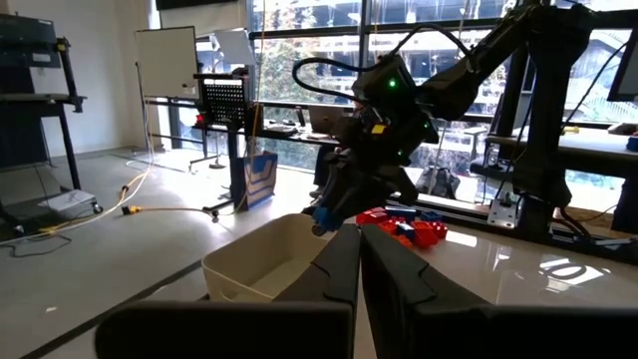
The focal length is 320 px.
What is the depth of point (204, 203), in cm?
309.4
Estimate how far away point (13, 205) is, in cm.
263.1
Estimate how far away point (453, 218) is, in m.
0.703
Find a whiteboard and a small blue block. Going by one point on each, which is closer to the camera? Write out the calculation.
Whiteboard: at (166, 53), depth: about 359.2 cm
Small blue block: at (431, 215), depth: about 69.3 cm
Comparison: 69.3 < 359.2
Closer to the camera: small blue block
